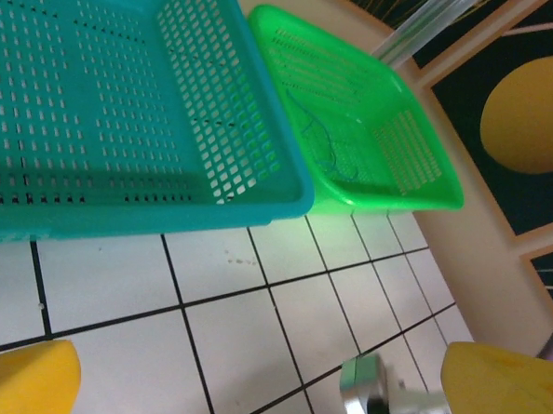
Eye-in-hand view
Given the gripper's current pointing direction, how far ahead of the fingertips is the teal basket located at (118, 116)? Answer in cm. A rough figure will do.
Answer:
28 cm
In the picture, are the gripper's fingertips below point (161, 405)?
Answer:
No
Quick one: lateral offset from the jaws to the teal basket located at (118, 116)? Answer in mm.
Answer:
Left: 130 mm
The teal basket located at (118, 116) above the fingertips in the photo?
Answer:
Yes
